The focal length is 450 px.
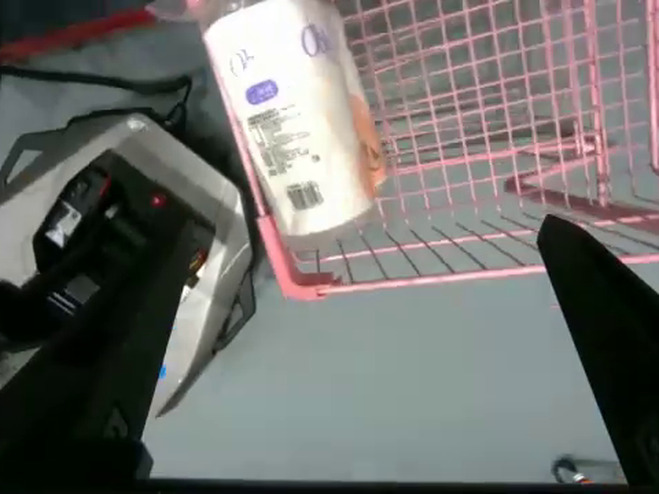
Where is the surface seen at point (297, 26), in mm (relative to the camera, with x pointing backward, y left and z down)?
(-291, 21, -142)

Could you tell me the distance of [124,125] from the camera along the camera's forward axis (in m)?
0.827

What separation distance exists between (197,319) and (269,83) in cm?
74.7

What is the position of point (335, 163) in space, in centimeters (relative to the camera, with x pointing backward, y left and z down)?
(-31.3, -0.4, -5.7)

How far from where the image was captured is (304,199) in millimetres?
318

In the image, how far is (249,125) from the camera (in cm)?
31.0

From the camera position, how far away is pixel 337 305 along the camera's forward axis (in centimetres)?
103.7

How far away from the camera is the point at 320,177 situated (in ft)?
1.022

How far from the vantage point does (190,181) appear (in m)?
0.865

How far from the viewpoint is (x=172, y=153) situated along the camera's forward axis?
848mm

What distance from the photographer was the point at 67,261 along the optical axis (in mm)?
797

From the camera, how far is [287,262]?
37.1 cm

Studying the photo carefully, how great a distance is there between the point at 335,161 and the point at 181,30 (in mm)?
681

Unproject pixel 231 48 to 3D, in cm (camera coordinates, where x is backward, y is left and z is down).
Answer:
(-29.1, 6.4, -12.8)
